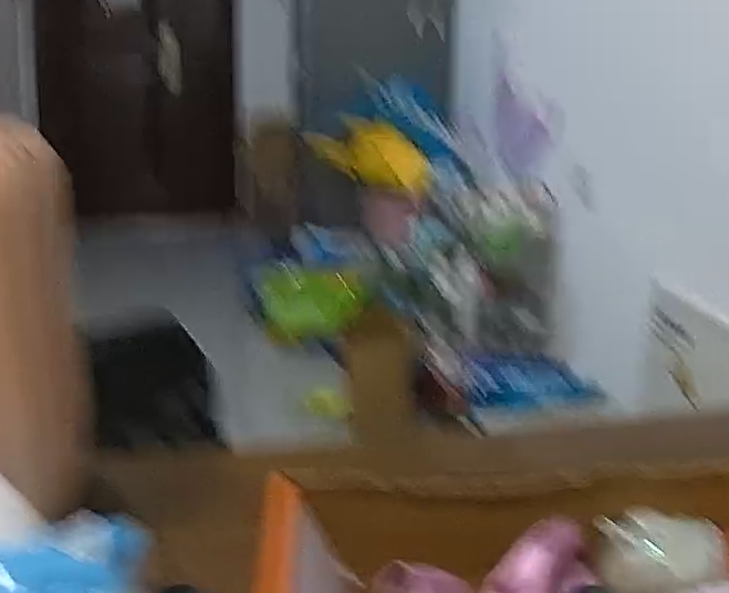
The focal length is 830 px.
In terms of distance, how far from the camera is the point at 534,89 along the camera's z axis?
7.124ft

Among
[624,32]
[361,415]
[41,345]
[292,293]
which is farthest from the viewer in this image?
[292,293]

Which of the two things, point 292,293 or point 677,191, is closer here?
point 677,191

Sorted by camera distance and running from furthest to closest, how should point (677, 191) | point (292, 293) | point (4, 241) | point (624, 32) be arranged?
point (292, 293) → point (624, 32) → point (677, 191) → point (4, 241)

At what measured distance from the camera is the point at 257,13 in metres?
4.42

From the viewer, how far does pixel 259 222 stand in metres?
4.43

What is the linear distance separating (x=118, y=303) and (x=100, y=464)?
299.0cm

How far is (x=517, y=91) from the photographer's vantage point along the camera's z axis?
232.0cm

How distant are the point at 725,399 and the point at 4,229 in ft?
4.02

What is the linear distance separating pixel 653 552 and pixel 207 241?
4154 mm

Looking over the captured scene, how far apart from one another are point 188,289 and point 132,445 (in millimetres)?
2500

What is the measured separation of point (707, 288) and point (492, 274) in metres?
0.81

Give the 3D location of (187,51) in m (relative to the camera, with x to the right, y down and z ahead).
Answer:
(-0.987, -1.388, 4.443)

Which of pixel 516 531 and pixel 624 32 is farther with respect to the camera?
pixel 624 32

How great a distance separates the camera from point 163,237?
446.8 cm

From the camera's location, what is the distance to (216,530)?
474 mm

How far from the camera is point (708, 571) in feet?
1.14

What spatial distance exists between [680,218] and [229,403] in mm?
1497

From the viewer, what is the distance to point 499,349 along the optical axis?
2167 millimetres

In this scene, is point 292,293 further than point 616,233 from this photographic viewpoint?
Yes

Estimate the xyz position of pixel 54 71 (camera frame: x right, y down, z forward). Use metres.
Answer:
(-1.739, -1.305, 4.342)

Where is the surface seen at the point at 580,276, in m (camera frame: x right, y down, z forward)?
(0.510, -0.054, 1.921)

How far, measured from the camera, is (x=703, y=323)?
1.37 metres
